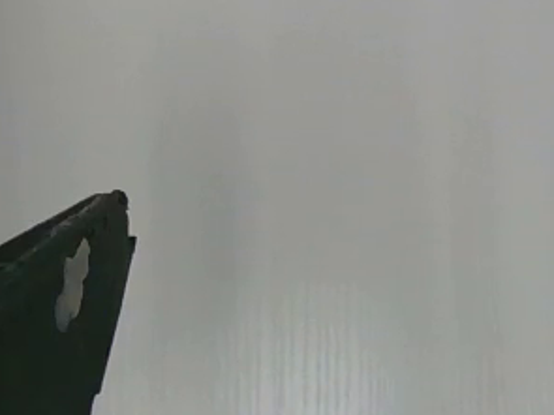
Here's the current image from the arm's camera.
What depth would a depth sensor at the camera report for the surface at (372, 109), in centimeters?
38.3 cm
What depth would a depth sensor at the camera report for the surface at (472, 280), in centimeters?
38.9 cm
What depth would a depth sensor at the camera report for the surface at (267, 177), in centimeters?
35.9 cm
What depth would a depth sensor at the camera report for the surface at (115, 70), in centimeters?
34.2 cm
